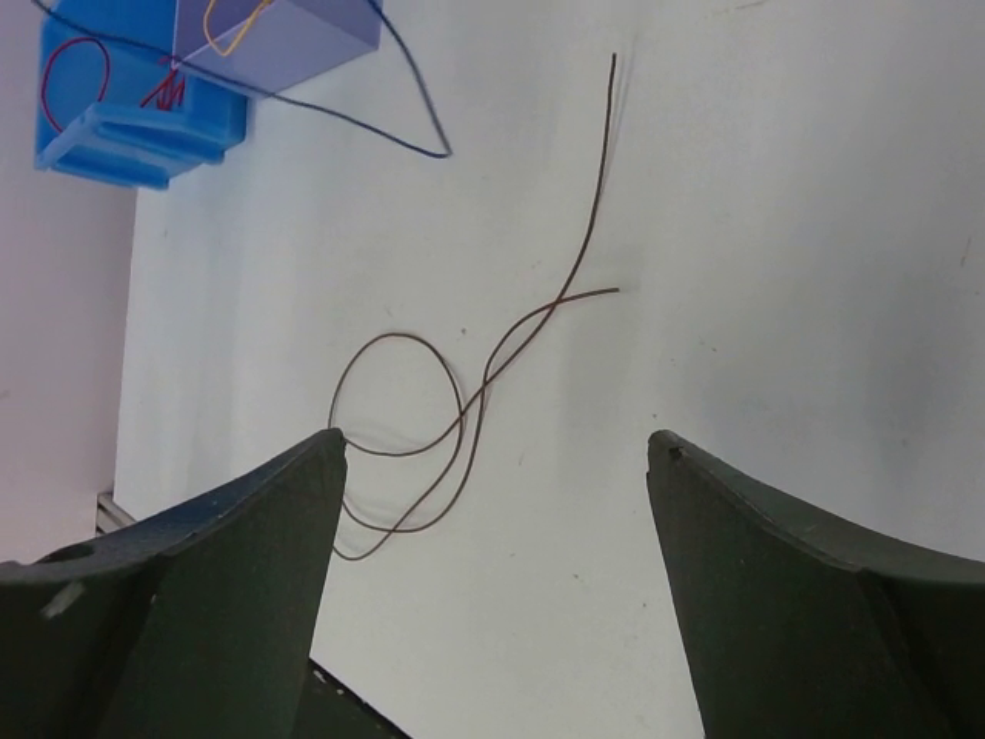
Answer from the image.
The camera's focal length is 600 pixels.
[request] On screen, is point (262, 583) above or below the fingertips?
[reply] below
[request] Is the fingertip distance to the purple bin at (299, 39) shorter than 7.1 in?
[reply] no
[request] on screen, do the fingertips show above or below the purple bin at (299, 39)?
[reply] below
